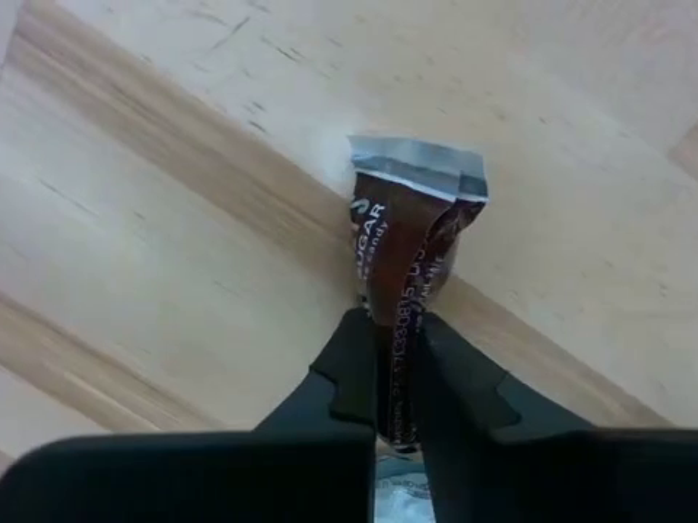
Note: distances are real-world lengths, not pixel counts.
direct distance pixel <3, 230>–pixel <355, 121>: 3.1 inches
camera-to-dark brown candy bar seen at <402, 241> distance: 3.2 inches
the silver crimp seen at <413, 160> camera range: 3.3 inches
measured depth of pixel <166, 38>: 3.3 inches
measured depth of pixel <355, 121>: 3.3 inches
